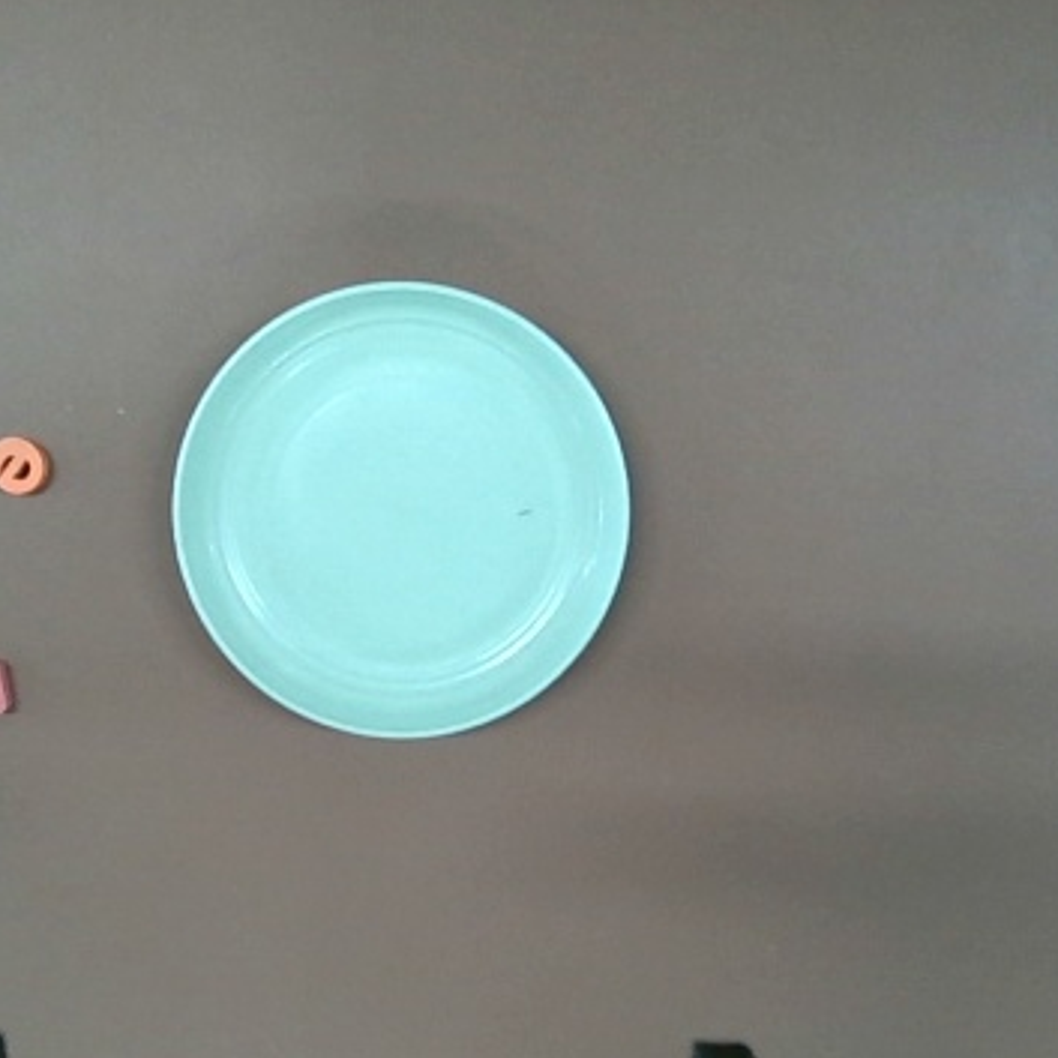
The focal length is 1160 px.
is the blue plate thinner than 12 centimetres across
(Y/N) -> N
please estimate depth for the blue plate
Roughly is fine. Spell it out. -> fifty-two centimetres
